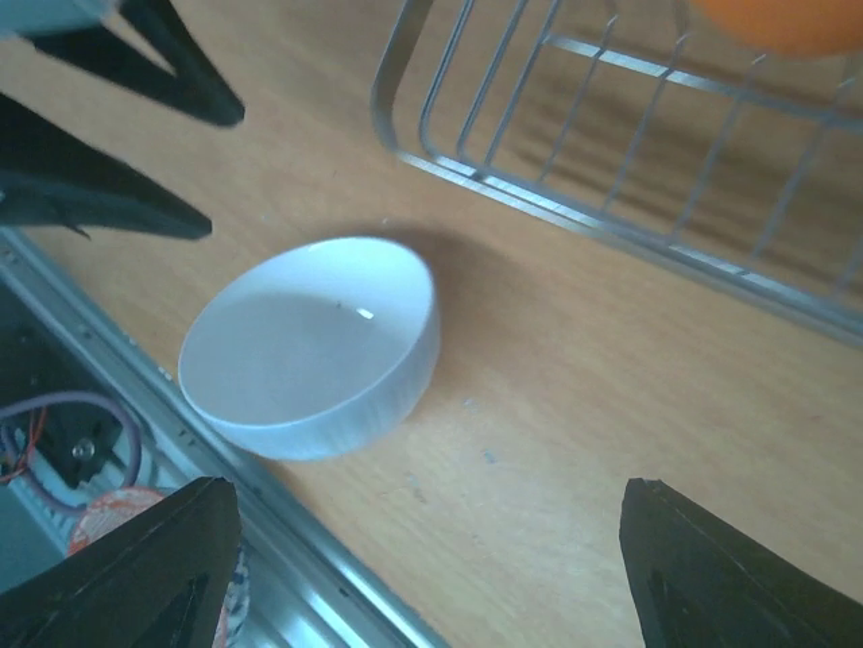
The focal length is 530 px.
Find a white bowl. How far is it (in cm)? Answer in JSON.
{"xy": [310, 357], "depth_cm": 28.3}
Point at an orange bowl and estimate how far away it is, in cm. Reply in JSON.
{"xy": [792, 27], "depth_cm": 14.7}
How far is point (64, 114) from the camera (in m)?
0.392
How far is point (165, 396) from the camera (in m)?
0.355
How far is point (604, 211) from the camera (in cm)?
24.9
